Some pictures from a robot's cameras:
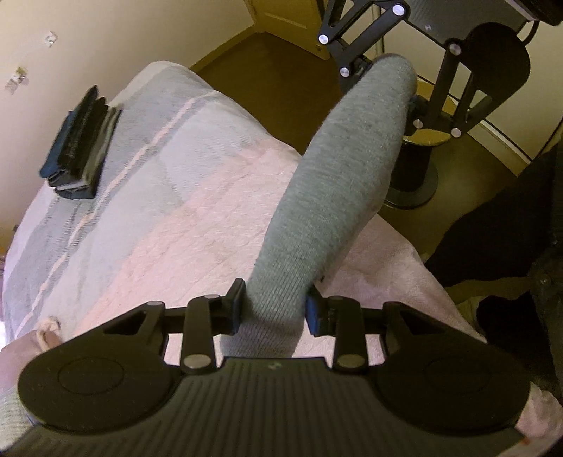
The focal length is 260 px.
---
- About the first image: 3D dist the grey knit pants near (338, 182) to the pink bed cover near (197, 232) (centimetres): 40.2
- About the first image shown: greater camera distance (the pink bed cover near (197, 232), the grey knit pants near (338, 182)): pink bed cover
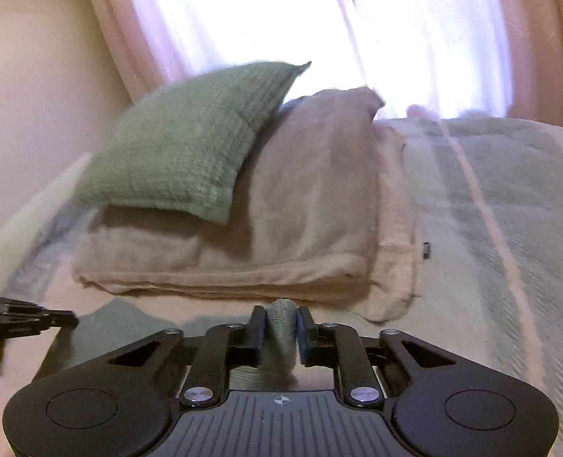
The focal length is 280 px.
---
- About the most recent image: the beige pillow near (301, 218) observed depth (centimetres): 34.3
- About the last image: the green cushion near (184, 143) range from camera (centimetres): 36.5
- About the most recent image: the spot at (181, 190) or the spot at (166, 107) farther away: spot at (166, 107)
